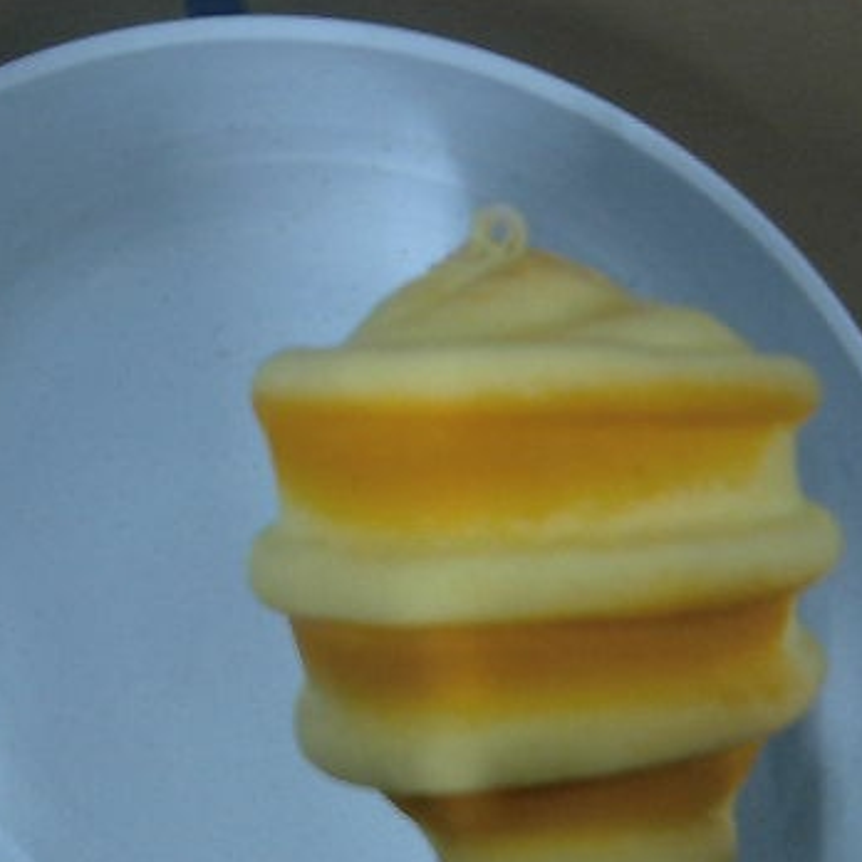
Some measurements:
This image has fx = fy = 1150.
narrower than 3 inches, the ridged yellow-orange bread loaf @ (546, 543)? yes
